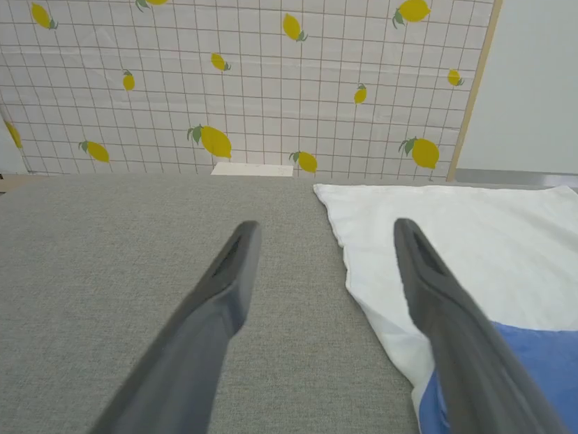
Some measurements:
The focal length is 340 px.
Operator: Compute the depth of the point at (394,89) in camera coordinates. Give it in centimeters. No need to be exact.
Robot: 85 centimeters
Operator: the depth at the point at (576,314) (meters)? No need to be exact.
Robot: 0.26 meters
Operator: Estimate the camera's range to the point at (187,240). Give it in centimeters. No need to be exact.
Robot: 34 centimeters
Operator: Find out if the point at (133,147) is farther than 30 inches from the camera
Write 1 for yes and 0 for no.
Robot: 1
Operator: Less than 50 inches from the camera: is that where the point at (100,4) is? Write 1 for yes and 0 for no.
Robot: 1
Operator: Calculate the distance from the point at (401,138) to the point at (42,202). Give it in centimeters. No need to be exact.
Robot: 82 centimeters
